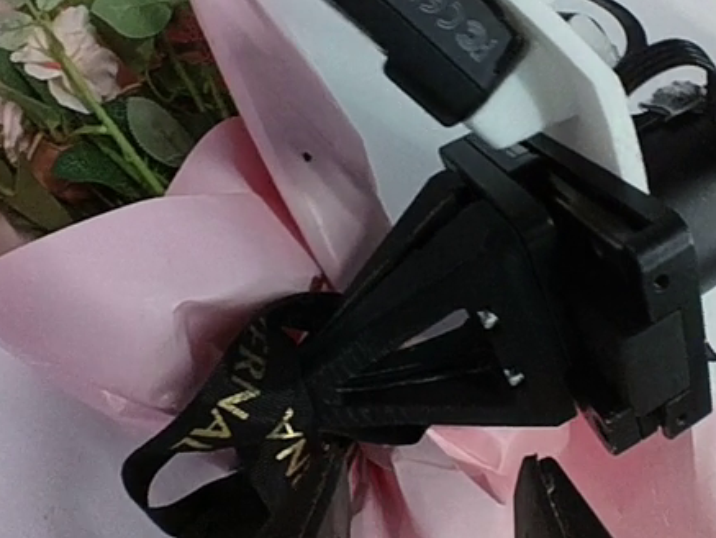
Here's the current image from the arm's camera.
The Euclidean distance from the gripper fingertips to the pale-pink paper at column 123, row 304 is 9.2 cm.
